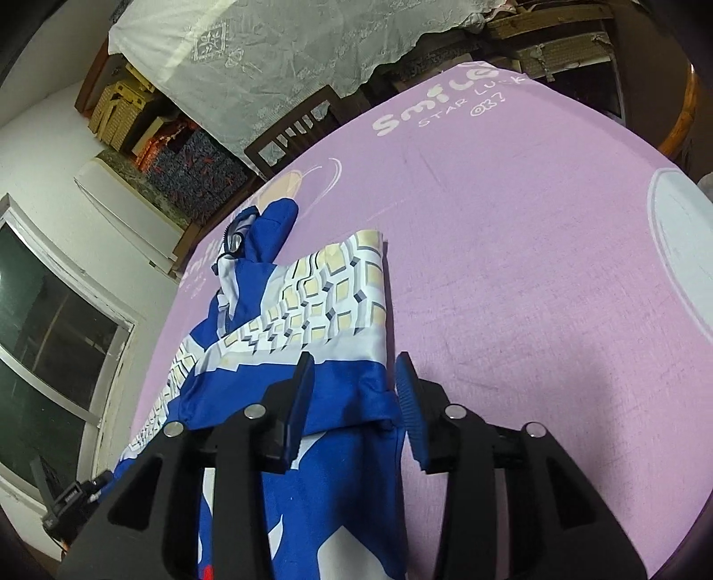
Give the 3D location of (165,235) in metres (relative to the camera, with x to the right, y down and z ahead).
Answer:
(-1.049, -0.322, 1.253)

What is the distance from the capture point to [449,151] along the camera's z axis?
0.255m

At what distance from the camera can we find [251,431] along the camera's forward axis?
0.223 ft

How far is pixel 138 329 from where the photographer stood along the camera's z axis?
104.1 centimetres

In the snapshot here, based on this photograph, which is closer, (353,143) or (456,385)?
(456,385)

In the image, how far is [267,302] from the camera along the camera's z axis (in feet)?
0.899

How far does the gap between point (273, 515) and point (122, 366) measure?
4.312 ft

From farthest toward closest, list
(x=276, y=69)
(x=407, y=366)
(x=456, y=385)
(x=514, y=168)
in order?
(x=276, y=69), (x=514, y=168), (x=456, y=385), (x=407, y=366)

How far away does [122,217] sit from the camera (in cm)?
102.4

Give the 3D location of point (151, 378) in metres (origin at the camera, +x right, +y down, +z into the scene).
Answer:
(-0.424, 0.179, 0.445)

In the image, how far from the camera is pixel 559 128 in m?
0.175

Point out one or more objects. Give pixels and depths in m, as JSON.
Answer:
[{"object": "jacket", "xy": [312, 321], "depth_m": 0.214}]

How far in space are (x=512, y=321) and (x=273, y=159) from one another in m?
1.108

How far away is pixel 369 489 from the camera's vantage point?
0.115 metres

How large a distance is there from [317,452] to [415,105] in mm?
480

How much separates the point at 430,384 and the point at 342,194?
29.5 cm

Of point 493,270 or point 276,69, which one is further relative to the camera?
point 276,69

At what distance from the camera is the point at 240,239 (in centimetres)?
36.4
